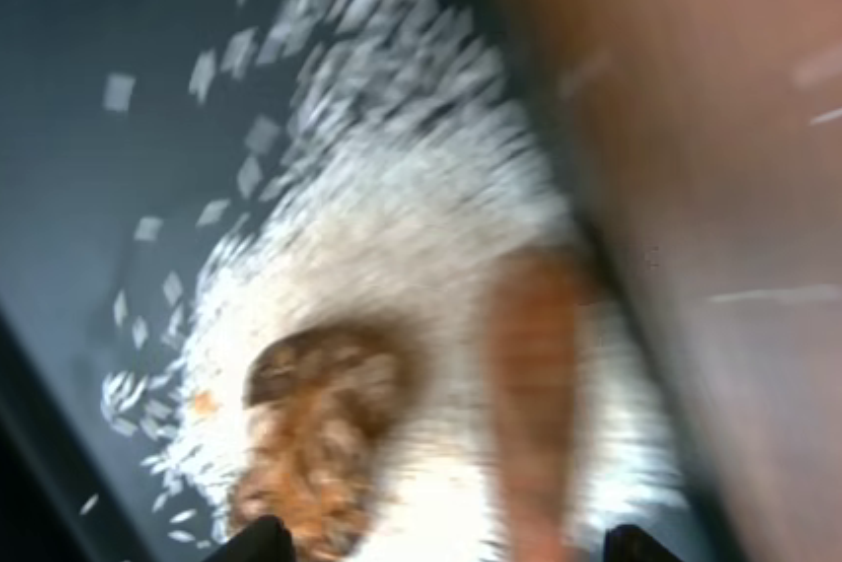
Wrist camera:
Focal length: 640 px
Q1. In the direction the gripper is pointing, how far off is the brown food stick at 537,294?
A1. 5.4cm in the pointing direction.

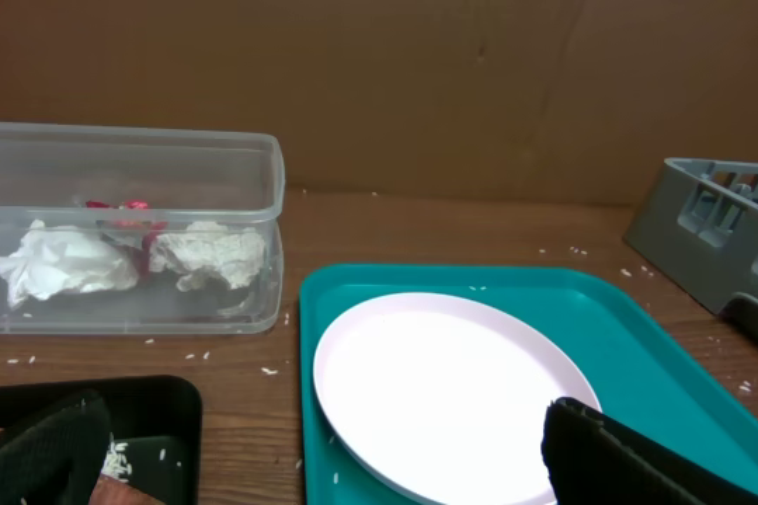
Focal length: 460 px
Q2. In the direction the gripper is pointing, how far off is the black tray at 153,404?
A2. 12.4cm in the pointing direction.

